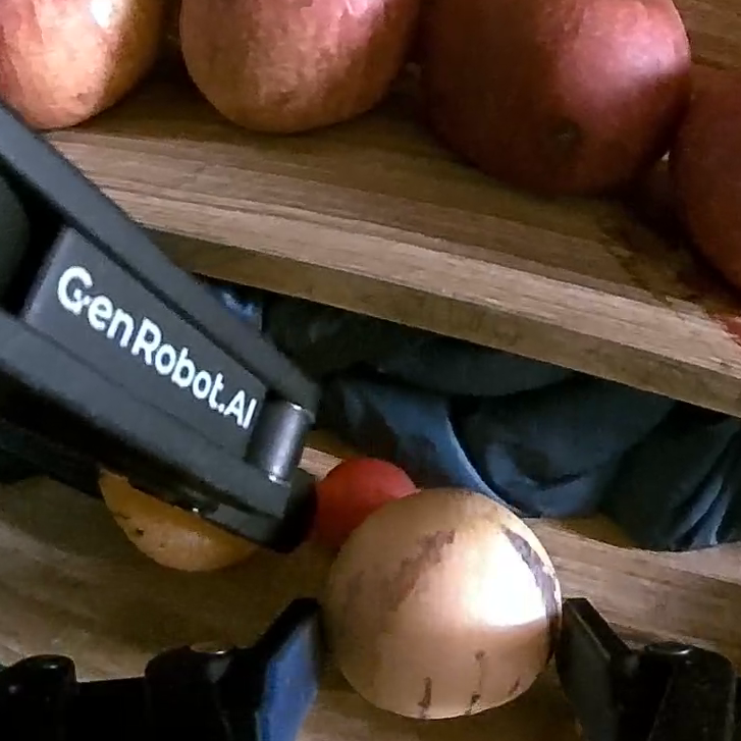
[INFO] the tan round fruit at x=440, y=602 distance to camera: 12.3 cm
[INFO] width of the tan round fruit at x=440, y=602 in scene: 4.2 cm
